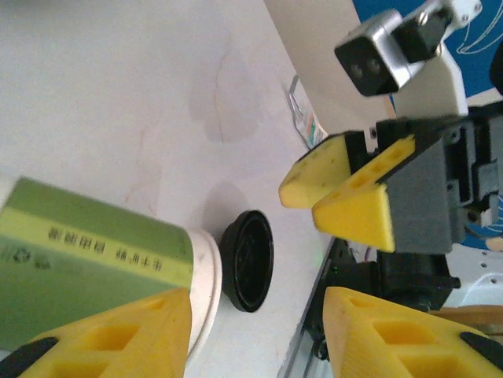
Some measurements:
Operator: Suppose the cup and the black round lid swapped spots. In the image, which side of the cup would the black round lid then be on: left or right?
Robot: Left
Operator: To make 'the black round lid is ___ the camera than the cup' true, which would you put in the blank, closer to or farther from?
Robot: Farther from
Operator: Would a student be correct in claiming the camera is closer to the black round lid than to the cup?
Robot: No
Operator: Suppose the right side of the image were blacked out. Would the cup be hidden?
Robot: No
